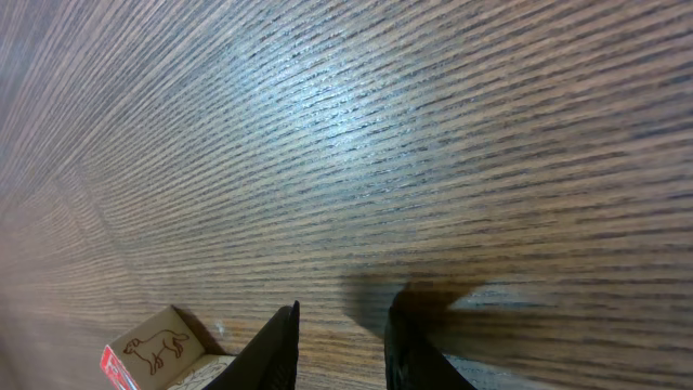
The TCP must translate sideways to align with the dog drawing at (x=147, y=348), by 0.084 meters left.
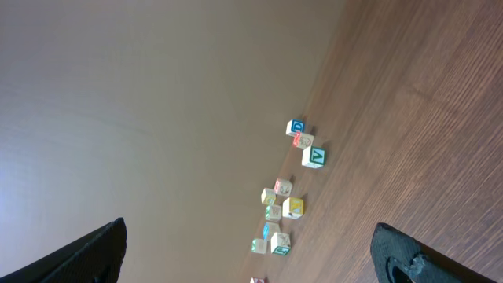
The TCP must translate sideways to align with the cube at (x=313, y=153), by 0.107 meters right.
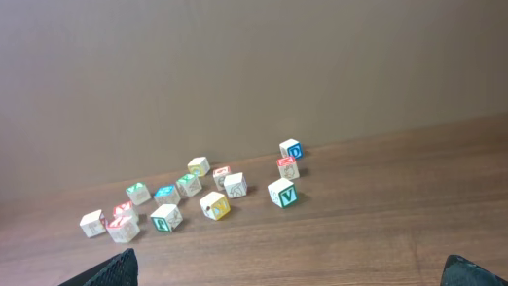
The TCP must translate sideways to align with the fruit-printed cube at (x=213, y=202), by 0.114 meters left.
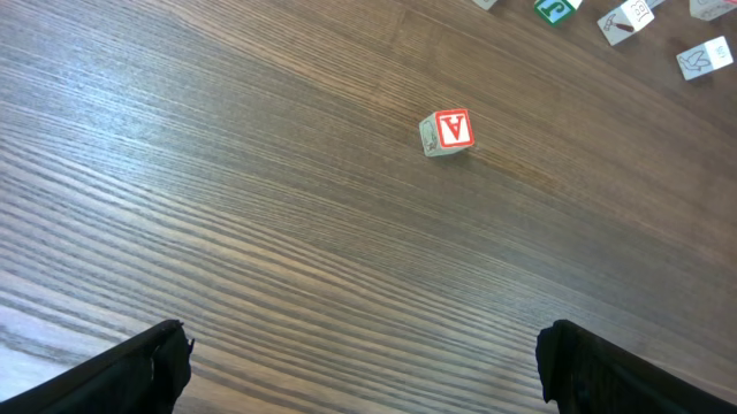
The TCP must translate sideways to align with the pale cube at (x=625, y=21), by 0.248 meters right.
